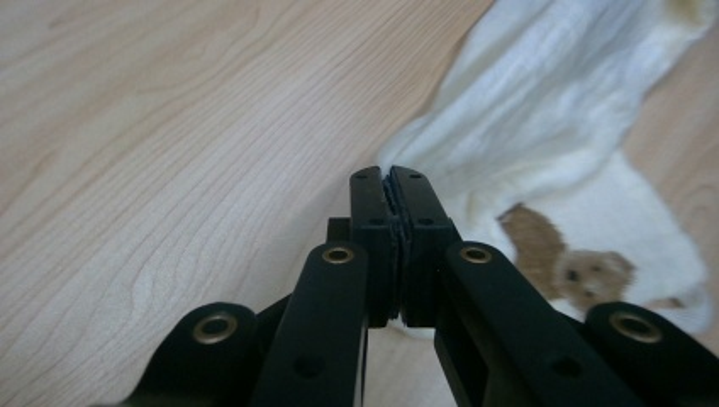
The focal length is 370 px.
Q: Can you tell how far the cloth at (x=541, y=100) is from the camera?
A: 0.181m
Q: Can you tell how far the point at (x=189, y=260) is from the camera?
A: 0.148m
Q: Can you tell how far the point at (x=314, y=234) is from the camera?
A: 0.156m
Q: Can you tell how far the point at (x=287, y=151) is from the camera?
A: 0.169m
Q: Can you tell how far the point at (x=451, y=211) is from the camera?
A: 0.163m
Q: Can you tell how far the point at (x=124, y=290) is from the camera?
A: 0.142m
